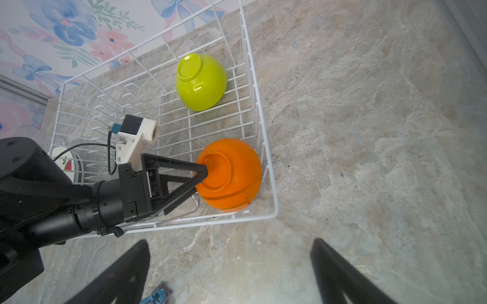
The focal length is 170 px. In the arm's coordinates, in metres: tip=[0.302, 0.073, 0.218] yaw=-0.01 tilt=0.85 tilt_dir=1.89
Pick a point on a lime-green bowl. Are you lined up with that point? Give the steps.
Lime-green bowl: at (202, 78)
Going straight down, the gripper lands at: (272, 225)
Gap right in the image: about -0.096 m
Gap up in the image: about 0.239 m
Image right, in the arm's axes = (cos(yaw), sin(yaw)) = (cos(-0.01), sin(-0.01)) = (1.000, -0.010)
Image up, in the arm's axes = (-sin(yaw), cos(yaw)) = (0.010, 1.000)
Move = gap right * image right + gap up * image up = -0.096 * (1.000, -0.010) + 0.239 * (0.010, 1.000) = (-0.094, 0.240) m
Target = tip + move = (0.302, 0.073) + (-0.094, 0.240) = (0.208, 0.313) m
Distance to move = sqrt((-0.094)^2 + 0.240^2) = 0.258 m
Lined up (within 0.02 m)? 0.258 >= 0.02, so no
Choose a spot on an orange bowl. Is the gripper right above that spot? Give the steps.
Orange bowl: at (229, 189)
Going straight down, the gripper lands at: (272, 225)
Gap right in the image: about -0.041 m
Gap up in the image: about 0.047 m
Image right, in the arm's axes = (cos(yaw), sin(yaw)) = (cos(-0.01), sin(-0.01)) = (1.000, -0.010)
Image up, in the arm's axes = (-sin(yaw), cos(yaw)) = (0.010, 1.000)
Move = gap right * image right + gap up * image up = -0.041 * (1.000, -0.010) + 0.047 * (0.010, 1.000) = (-0.041, 0.047) m
Target = tip + move = (0.302, 0.073) + (-0.041, 0.047) = (0.261, 0.120) m
Distance to move = sqrt((-0.041)^2 + 0.047^2) = 0.062 m
Lined up (within 0.02 m)? 0.062 >= 0.02, so no
